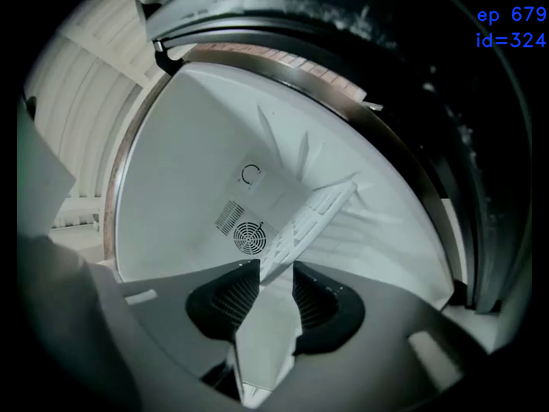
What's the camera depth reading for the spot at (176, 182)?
0.161 m
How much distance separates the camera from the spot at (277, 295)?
0.274 m
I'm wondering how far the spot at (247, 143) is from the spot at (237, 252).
0.264 m
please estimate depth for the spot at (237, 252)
0.293 m
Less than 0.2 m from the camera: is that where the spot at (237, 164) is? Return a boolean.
false
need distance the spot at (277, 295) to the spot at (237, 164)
0.348 m
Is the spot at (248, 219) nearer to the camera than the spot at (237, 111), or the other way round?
the spot at (237, 111)
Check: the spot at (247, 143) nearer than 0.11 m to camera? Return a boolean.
false
